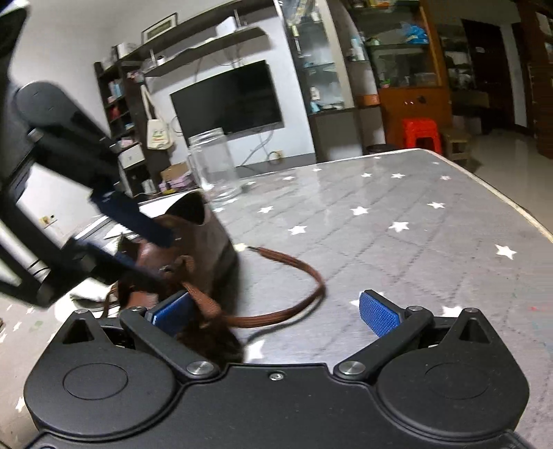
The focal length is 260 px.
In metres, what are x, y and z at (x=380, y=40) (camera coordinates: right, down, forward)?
(1.008, -1.833, 1.852)

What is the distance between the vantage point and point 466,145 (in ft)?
5.989

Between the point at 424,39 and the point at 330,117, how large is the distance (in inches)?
53.12

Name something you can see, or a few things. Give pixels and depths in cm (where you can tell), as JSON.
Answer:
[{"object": "clear glass jar", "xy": [214, 166]}, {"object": "white cloth", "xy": [86, 295], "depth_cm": 29.1}, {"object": "brown leather shoe", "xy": [193, 242], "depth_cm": 20.1}]

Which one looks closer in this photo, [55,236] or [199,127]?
[55,236]

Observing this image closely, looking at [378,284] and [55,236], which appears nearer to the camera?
[378,284]

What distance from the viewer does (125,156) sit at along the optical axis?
94.63 inches

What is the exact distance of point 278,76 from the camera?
2116 mm

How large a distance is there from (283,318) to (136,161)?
110.87 inches

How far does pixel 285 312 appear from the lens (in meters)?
0.203

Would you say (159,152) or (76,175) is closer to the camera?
(76,175)

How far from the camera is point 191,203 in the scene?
11.01 inches

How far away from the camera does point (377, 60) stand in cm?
197.3

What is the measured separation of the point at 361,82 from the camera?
1.913 meters

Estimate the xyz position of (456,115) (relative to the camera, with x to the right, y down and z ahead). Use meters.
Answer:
(2.646, -1.667, 2.843)

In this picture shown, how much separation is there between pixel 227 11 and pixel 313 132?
1.407 m

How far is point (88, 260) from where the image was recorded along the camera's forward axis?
10.1cm

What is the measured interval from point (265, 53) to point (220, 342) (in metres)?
2.527
